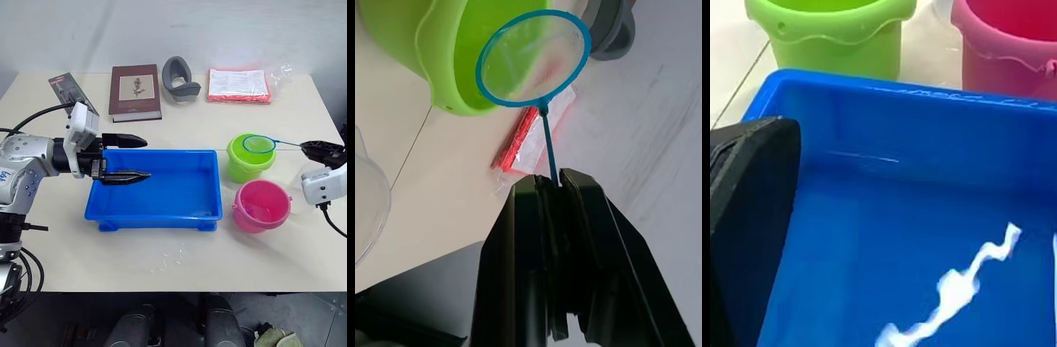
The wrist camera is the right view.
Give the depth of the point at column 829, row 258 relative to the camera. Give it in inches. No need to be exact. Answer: 11 in from the camera.
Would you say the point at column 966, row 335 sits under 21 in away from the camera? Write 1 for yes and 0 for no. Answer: 1
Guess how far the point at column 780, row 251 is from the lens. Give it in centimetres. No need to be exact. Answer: Maybe 9 cm.
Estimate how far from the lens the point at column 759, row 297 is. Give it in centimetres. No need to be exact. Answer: The depth is 8 cm.
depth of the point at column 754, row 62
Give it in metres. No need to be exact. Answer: Somewhere near 0.43 m.
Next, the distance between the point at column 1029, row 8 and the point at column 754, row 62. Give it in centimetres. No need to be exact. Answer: My estimate is 23 cm.
